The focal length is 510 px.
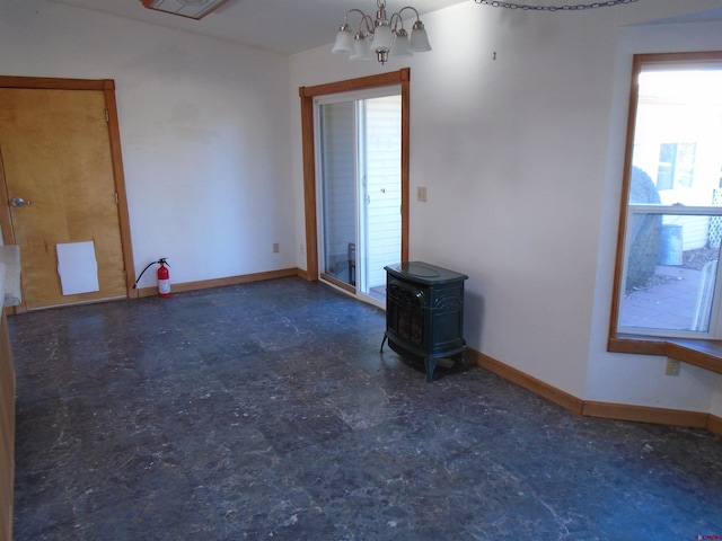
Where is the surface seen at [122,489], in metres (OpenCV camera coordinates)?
(-1.05, 0.97, 2.27)

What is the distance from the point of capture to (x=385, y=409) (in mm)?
2922

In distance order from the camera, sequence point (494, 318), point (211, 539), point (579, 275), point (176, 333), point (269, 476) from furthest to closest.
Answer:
point (176, 333) → point (494, 318) → point (579, 275) → point (269, 476) → point (211, 539)

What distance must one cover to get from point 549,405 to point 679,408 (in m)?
0.65

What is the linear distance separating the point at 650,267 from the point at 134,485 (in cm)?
277

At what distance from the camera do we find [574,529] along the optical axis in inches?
79.0

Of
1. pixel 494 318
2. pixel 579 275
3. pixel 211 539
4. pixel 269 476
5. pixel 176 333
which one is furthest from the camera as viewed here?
pixel 176 333

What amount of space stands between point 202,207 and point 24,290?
1.76 meters

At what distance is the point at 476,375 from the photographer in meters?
3.35

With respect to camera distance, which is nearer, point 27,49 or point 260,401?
point 260,401

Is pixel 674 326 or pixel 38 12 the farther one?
pixel 38 12

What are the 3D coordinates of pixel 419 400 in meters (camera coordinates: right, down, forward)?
(0.34, 0.77, 3.02)

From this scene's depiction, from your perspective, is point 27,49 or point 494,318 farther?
point 27,49

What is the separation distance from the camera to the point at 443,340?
330 cm

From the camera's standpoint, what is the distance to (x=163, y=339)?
4.02 m

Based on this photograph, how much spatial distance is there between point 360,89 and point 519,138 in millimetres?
1942

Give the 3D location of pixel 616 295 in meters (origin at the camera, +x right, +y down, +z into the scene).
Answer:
(1.35, 0.13, 2.72)

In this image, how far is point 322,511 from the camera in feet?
6.95

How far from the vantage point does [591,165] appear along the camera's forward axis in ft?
8.59

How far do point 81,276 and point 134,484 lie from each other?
316cm

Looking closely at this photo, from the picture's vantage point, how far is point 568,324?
2.87 meters

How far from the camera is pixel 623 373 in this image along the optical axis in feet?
9.11

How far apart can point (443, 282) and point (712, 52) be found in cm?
176
